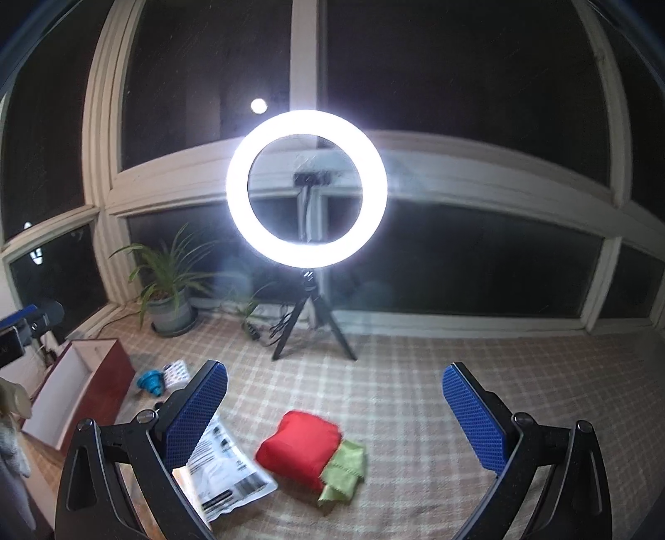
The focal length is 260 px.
1. Between the point at <264, 173> and the green cloth located at <345, 470>, how far is it (inches)? Roughly is fine. Digits only.
21
2. Camera distance of the green cloth located at <345, 470> (inches)? Roughly is fine. Digits only.
11
3. I want to know how far the point at <301, 373> is from the point at <479, 198>. I need it in inches. Roughly is fine. Digits only.
20
4. What depth does the camera see the point at <479, 198> at (inches)? Roughly is fine. Digits only.
17
